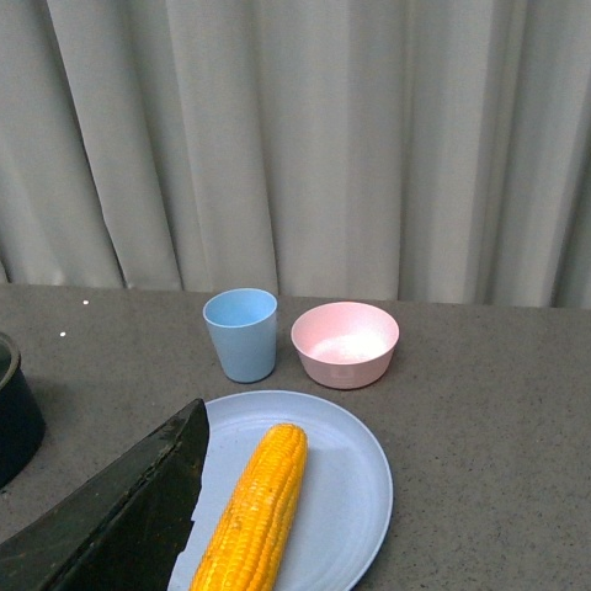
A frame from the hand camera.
fingertip-to-blue plate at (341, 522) distance (cm)	32.3
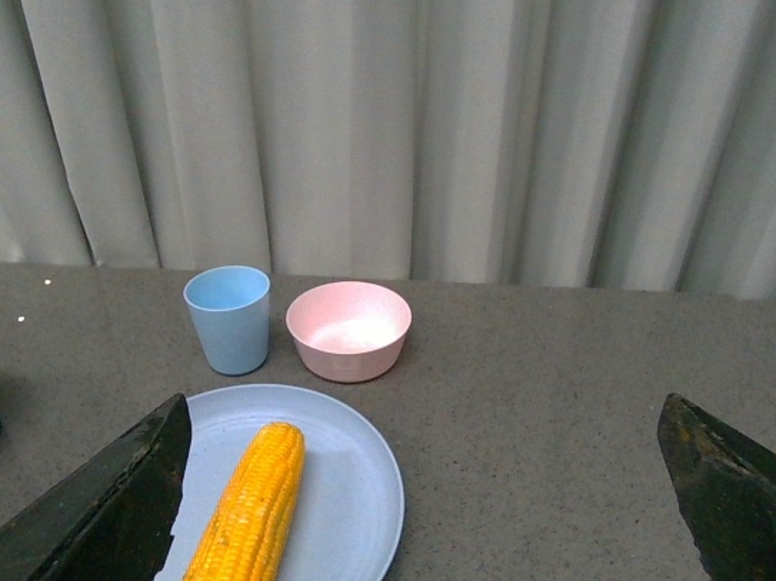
fingertip-to-blue plate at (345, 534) distance (cm)	32.4
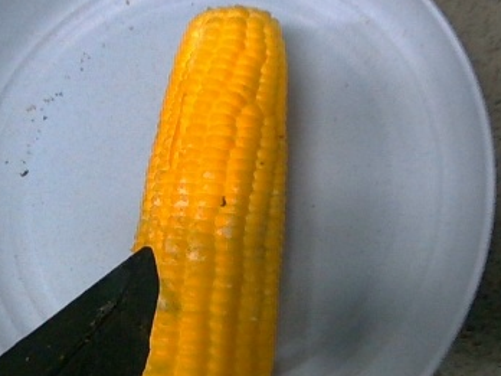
fingertip-to-corn distance (cm)	8.9
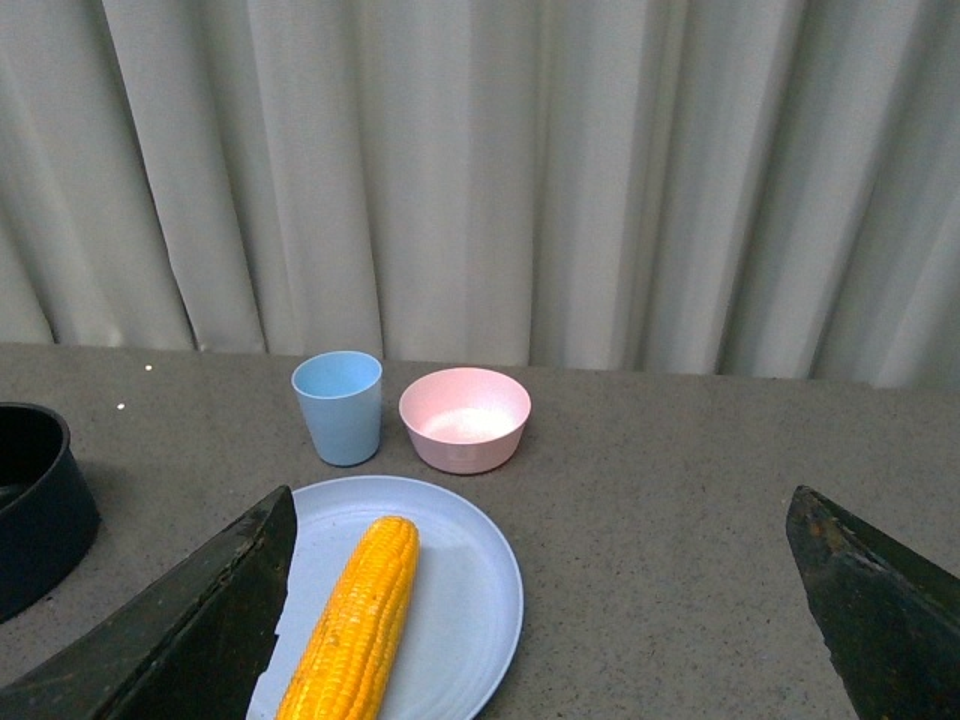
fingertip-to-corn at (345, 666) distance (cm)	26.9
